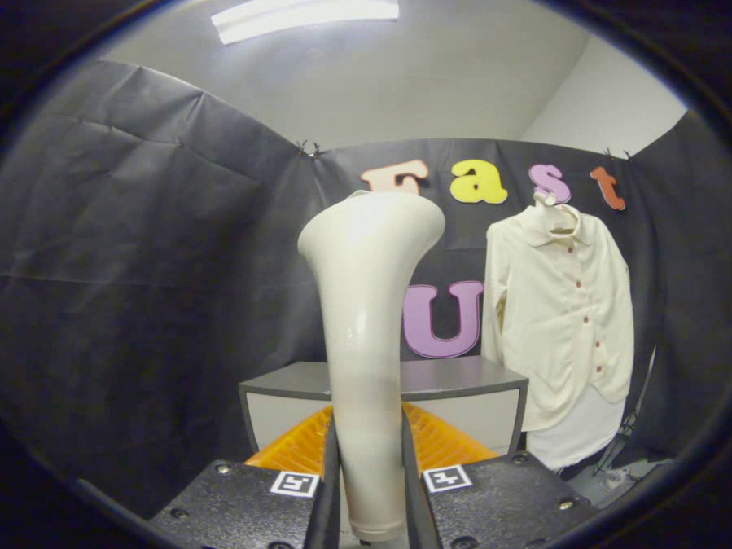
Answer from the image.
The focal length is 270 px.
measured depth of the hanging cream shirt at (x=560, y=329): 478 millimeters
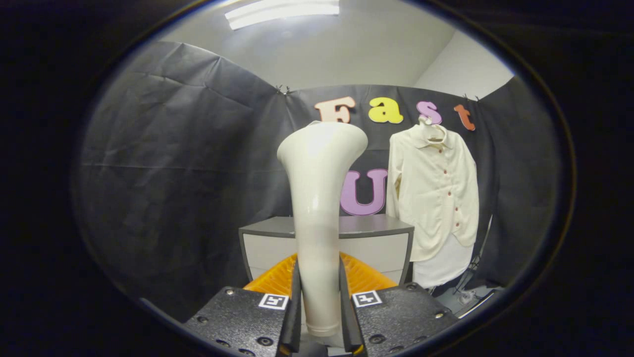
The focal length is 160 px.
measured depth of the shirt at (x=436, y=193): 507 millimeters
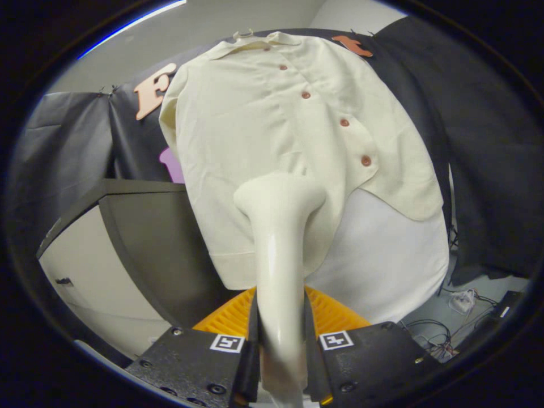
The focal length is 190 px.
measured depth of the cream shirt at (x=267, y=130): 250 millimeters
